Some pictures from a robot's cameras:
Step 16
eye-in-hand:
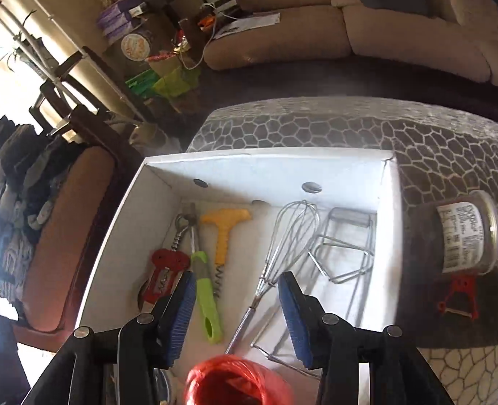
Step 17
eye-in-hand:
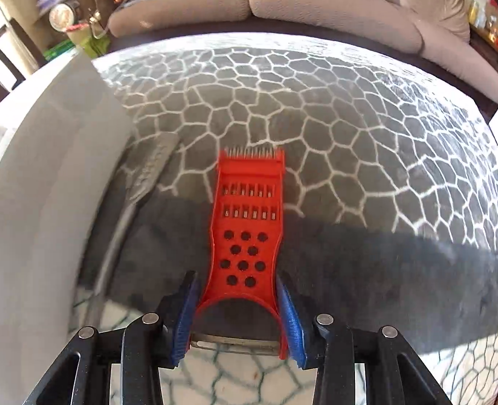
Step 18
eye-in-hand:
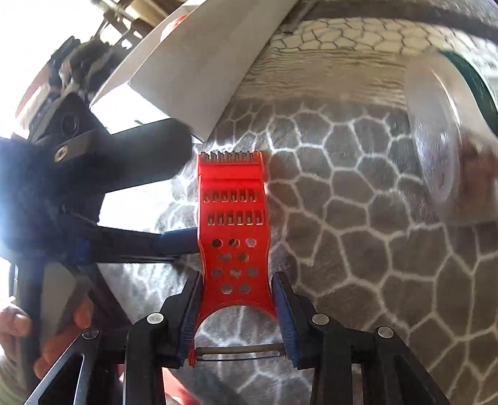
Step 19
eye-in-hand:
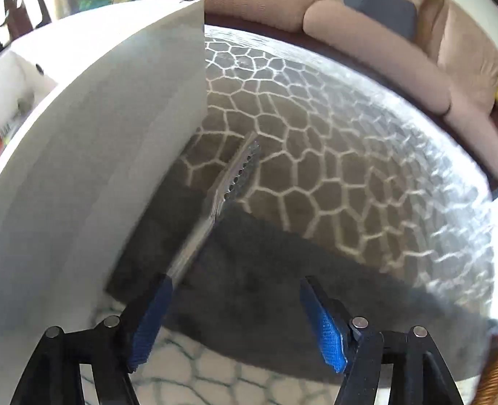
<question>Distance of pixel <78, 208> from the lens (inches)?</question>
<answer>2.7</answer>
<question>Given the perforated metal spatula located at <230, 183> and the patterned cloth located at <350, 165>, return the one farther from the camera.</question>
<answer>patterned cloth</answer>
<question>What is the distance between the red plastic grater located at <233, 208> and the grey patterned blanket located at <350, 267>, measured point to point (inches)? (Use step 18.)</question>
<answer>3.1</answer>
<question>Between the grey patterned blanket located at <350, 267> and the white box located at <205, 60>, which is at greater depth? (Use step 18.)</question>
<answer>white box</answer>
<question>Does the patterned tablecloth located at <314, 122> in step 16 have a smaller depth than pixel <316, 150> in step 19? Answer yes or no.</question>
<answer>No</answer>
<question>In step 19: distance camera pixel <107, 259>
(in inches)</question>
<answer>4.2</answer>
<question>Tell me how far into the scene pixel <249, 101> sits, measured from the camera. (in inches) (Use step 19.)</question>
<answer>8.3</answer>
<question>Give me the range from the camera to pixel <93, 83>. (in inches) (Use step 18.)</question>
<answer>30.2</answer>
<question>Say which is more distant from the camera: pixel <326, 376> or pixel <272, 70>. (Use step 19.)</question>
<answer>pixel <272, 70></answer>
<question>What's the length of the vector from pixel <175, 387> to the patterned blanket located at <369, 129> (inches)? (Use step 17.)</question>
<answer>10.6</answer>
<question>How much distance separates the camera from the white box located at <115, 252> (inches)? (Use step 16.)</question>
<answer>10.4</answer>
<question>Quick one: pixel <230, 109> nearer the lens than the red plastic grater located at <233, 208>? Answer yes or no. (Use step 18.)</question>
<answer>No</answer>
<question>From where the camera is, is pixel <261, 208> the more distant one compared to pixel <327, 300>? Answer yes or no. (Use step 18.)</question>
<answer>Yes</answer>
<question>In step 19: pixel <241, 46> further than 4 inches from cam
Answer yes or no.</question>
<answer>Yes</answer>
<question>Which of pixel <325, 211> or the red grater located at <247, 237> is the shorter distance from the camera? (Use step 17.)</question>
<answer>red grater located at <247, 237></answer>
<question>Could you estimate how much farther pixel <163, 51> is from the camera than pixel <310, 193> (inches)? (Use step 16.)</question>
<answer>31.4</answer>
